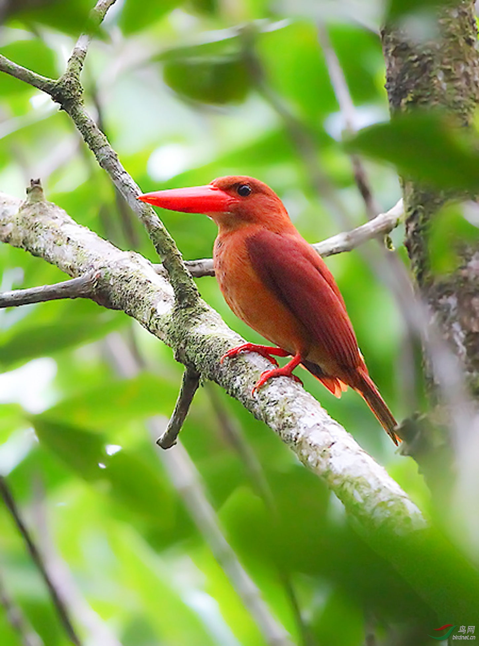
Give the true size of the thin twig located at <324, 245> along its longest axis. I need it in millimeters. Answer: 148
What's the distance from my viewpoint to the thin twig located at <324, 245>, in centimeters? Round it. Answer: 68
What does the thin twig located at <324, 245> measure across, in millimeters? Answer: 8
